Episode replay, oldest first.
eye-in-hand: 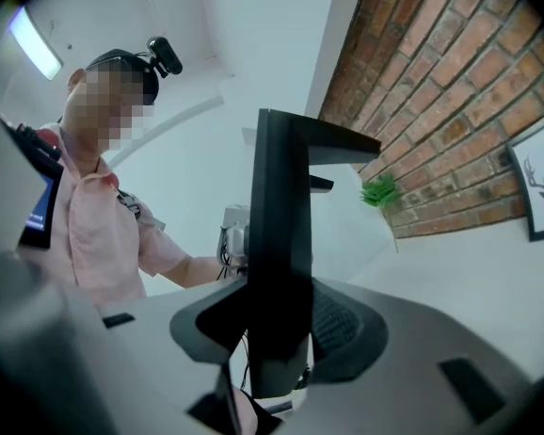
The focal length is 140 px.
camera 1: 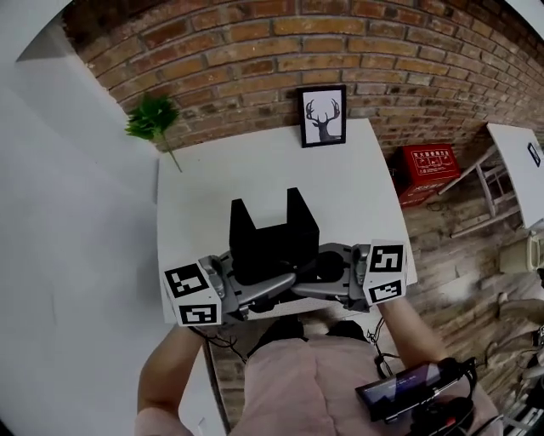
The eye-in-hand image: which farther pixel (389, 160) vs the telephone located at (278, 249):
pixel (389, 160)
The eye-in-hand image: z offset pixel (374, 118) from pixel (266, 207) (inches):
10.3
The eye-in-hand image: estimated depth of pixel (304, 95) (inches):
16.2
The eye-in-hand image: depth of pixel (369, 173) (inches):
20.2
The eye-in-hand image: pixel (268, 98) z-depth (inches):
24.4
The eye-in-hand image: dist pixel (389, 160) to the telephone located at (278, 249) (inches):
22.0
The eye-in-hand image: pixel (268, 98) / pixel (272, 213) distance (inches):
32.8
